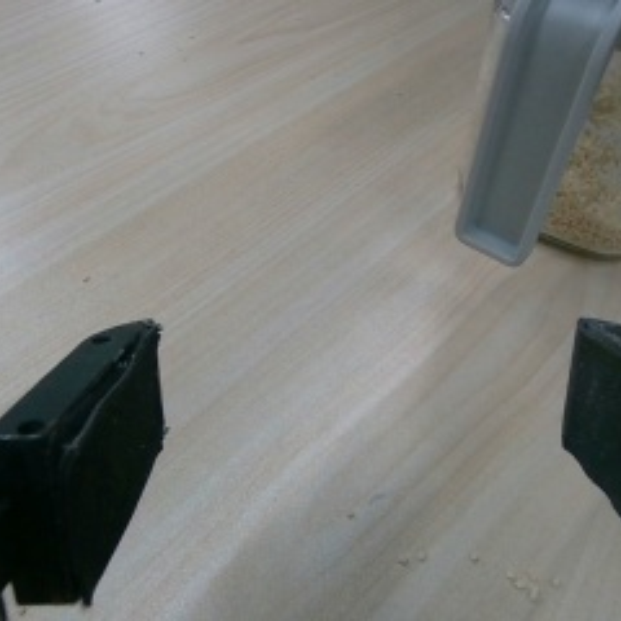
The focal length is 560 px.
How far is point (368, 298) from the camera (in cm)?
18.0
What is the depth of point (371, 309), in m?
0.177
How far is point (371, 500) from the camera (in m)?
0.140
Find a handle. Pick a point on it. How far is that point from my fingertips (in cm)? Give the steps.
Where the fingertips would meet: at (368, 348), depth ≈ 11.4 cm
Handle: at (562, 32), depth ≈ 12.1 cm
Ahead = object depth - fingertip depth = 12.1 - 11.4 = 0.7 cm
Right of the fingertips ≈ 4.3 cm
Down from the fingertips ≈ -6.8 cm
Distance = sqrt(ahead^2 + right^2 + down^2) = sqrt(0.7^2 + 4.3^2 + (-6.8)^2) = 8.1 cm
